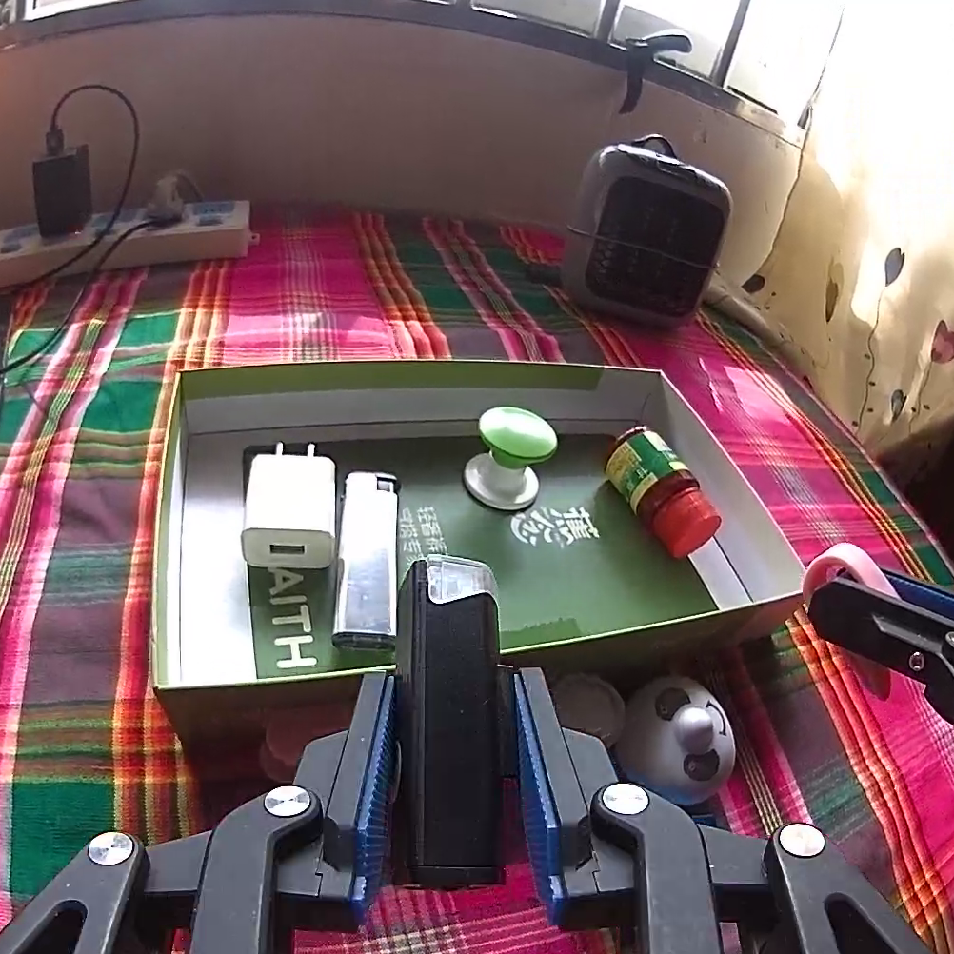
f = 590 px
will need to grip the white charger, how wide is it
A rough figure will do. 3 cm
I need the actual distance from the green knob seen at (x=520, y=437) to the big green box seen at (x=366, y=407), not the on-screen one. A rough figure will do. 7 cm
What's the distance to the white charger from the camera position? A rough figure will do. 21 cm
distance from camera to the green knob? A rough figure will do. 24 cm
